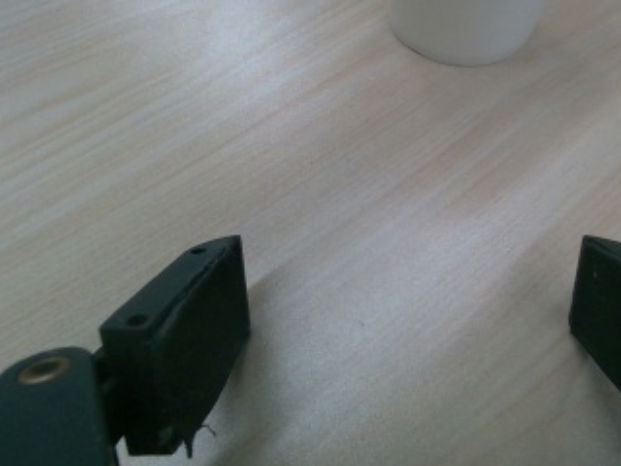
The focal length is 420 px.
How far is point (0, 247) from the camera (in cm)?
11.8
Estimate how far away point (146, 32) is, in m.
0.158
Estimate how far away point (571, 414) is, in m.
0.099
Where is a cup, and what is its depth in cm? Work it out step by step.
Position in the image: (464, 33)
Edges: (394, 33), (530, 33)
Span in pixels = 530 - 394 = 136 px
Physical span ≈ 4.9 cm
Distance from the camera = focal length × physical span / span in pixels = 420 × 4.9 / 136 = 15.1 cm
